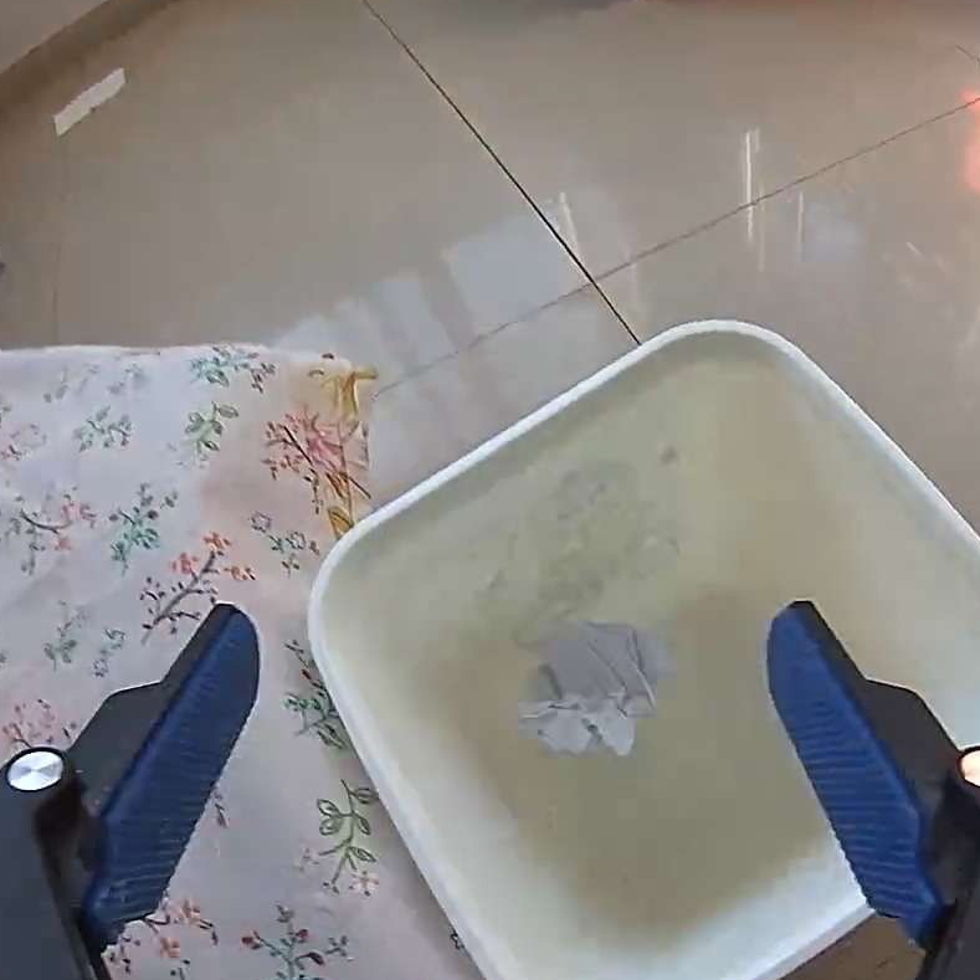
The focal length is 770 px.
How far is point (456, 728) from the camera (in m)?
0.401
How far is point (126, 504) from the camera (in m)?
0.327
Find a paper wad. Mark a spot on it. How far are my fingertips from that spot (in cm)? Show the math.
Where the fingertips would meet: pixel (524, 630), depth ≈ 12.9 cm
Paper wad: pixel (596, 691), depth ≈ 45.2 cm
Ahead = object depth - fingertip depth = 45.2 - 12.9 = 32.3 cm
Right of the fingertips ≈ 4.7 cm
Down from the fingertips ≈ 13.1 cm
Straight-line distance = √(ahead² + right² + down²) = √(32.3² + 4.7² + 13.1²) = 35.2 cm
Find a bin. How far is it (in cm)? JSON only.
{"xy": [896, 538], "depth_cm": 28.3}
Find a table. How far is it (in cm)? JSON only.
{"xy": [271, 974], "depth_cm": 20.7}
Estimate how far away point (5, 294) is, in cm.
96.9
